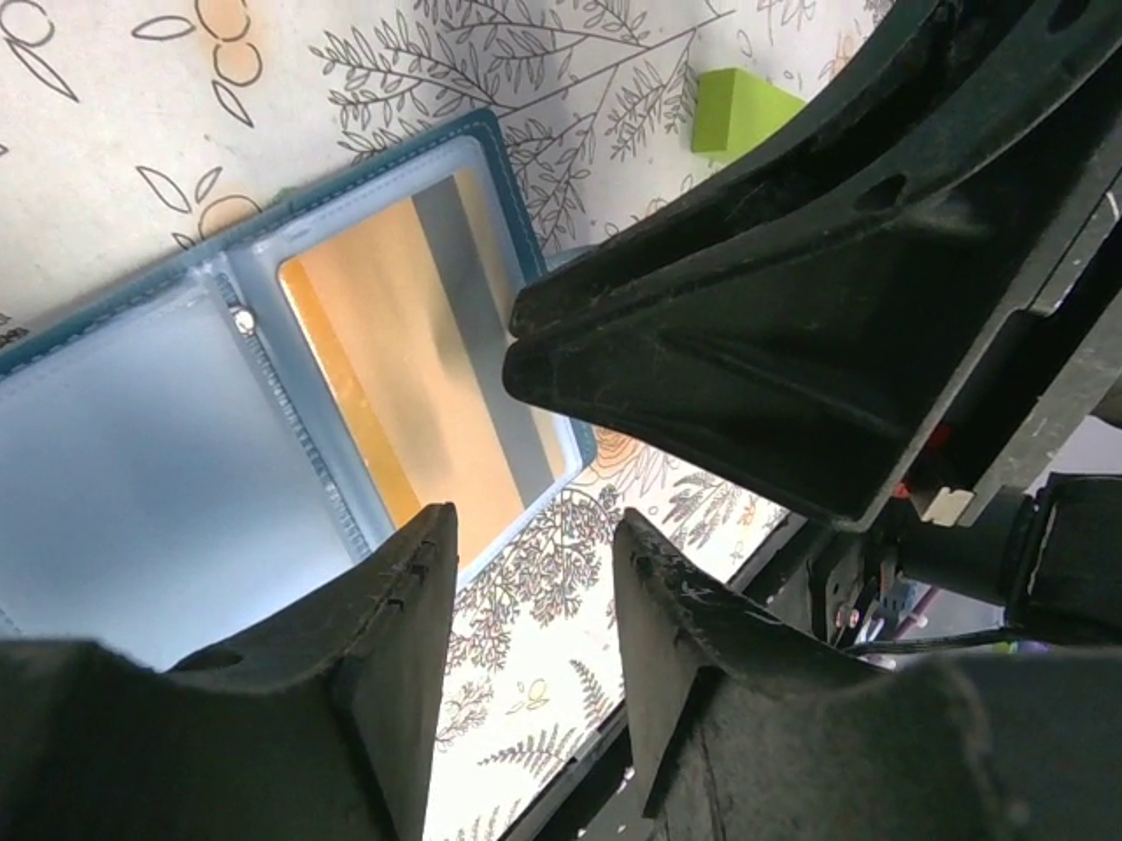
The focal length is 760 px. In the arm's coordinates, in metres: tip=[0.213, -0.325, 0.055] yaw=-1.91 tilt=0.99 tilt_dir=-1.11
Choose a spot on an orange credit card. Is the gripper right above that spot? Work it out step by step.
Orange credit card: pixel (409, 351)
Going straight down, the gripper lands at: (423, 487)
Error right in the image: about -0.004 m
Error up in the image: about 0.032 m
Image right, in the arm's axes = (cos(yaw), sin(yaw)) = (cos(-1.91), sin(-1.91)) = (-0.333, -0.943)
Image up, in the arm's axes = (-sin(yaw), cos(yaw)) = (0.943, -0.333)
Move = error right * image right + error up * image up = -0.004 * (-0.333, -0.943) + 0.032 * (0.943, -0.333) = (0.032, -0.007) m
Goal = tip + move = (0.213, -0.325) + (0.032, -0.007) = (0.245, -0.332) m
Distance to move = sqrt(0.032^2 + (-0.007)^2) = 0.033 m
Lined up (within 0.02 m)? 0.033 >= 0.02, so no
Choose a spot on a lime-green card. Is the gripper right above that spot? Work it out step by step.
Lime-green card: pixel (742, 111)
Going straight down, the gripper lands at: (423, 487)
Error right in the image: about 0.121 m
Error up in the image: about 0.095 m
Image right, in the arm's axes = (cos(yaw), sin(yaw)) = (cos(-1.91), sin(-1.91)) = (-0.333, -0.943)
Image up, in the arm's axes = (-sin(yaw), cos(yaw)) = (0.943, -0.333)
Move = error right * image right + error up * image up = 0.121 * (-0.333, -0.943) + 0.095 * (0.943, -0.333) = (0.049, -0.146) m
Goal = tip + move = (0.213, -0.325) + (0.049, -0.146) = (0.262, -0.471) m
Distance to move = sqrt(0.049^2 + (-0.146)^2) = 0.154 m
Lined up (within 0.02 m)? 0.154 >= 0.02, so no
